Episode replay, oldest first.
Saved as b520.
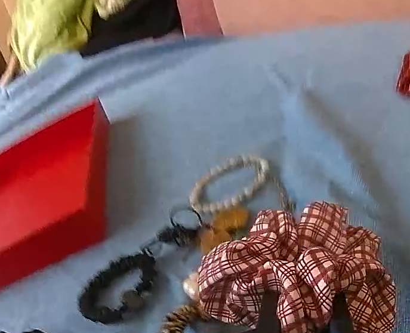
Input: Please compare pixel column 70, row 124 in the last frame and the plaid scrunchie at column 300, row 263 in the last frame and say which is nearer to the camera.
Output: the plaid scrunchie at column 300, row 263 in the last frame
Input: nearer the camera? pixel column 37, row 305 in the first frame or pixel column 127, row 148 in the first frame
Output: pixel column 37, row 305 in the first frame
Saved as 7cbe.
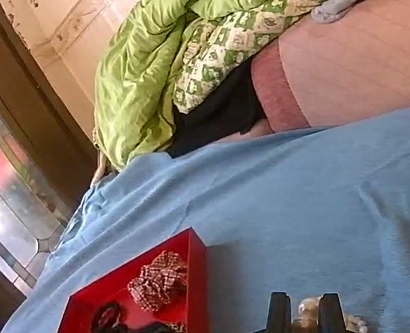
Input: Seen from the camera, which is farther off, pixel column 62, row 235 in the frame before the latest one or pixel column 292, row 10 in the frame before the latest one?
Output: pixel column 292, row 10 in the frame before the latest one
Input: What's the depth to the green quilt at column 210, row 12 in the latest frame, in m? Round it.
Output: 0.69 meters
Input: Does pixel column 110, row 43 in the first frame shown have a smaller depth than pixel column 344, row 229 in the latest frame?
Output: no
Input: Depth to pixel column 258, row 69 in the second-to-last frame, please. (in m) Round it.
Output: 0.45 meters
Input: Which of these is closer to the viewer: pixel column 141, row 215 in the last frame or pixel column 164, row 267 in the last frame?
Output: pixel column 164, row 267 in the last frame
